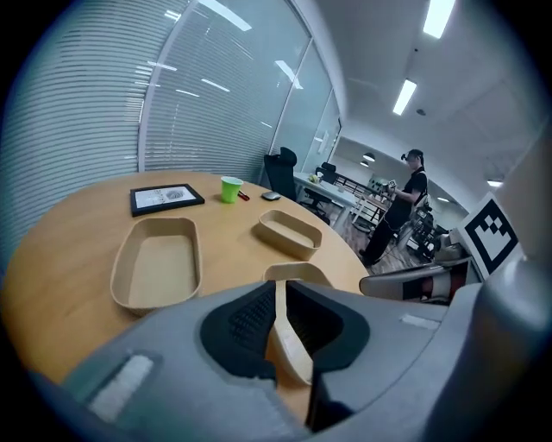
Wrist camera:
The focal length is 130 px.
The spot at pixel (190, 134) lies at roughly 59.9 cm from the camera.
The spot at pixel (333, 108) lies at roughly 205.0 cm from the camera.
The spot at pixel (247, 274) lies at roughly 21.3 cm from the camera.
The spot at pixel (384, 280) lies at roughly 11.7 cm from the camera.
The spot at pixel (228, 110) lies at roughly 69.7 cm from the camera.
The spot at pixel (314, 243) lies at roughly 35.3 cm from the camera.
